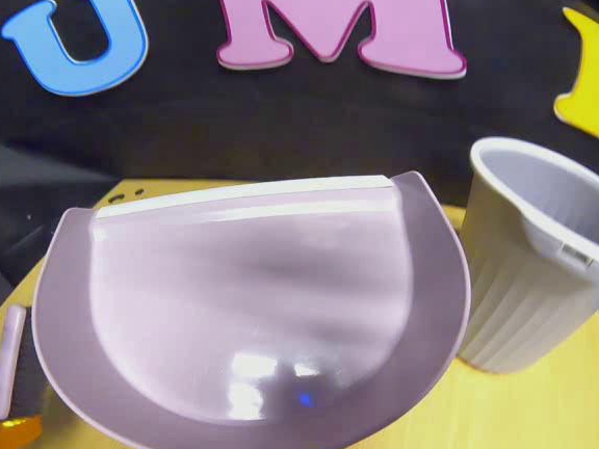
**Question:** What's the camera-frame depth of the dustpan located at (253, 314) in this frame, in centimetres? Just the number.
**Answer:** 15.8

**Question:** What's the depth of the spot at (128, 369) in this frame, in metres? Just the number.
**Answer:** 0.134

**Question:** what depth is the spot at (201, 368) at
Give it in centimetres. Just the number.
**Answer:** 14.0

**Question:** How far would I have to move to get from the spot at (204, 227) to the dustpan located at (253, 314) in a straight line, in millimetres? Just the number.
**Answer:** 62

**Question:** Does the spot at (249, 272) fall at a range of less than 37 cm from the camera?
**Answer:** Yes

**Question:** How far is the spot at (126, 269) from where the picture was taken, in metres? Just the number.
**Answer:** 0.168

